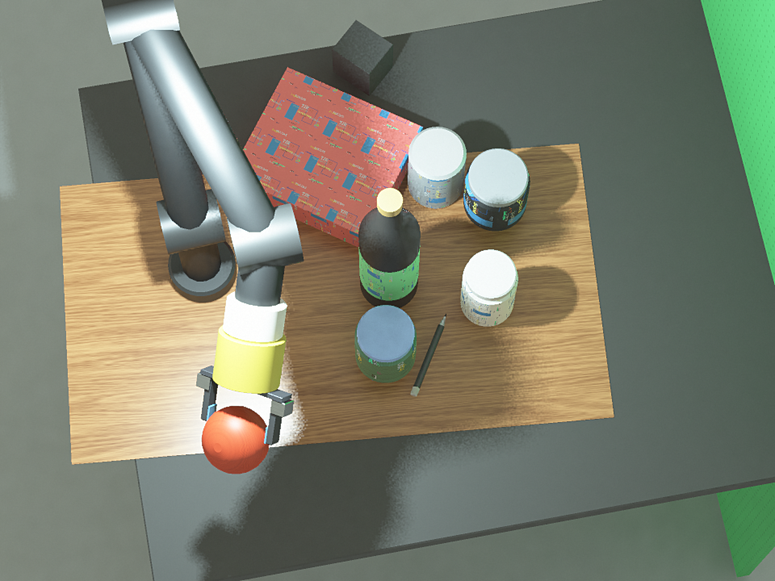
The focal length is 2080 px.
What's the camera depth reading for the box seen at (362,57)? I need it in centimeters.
about 274 cm
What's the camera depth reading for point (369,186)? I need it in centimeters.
about 270 cm
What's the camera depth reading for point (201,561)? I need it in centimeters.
about 260 cm
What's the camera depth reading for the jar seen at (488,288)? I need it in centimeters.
about 259 cm
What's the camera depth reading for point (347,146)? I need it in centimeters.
about 272 cm
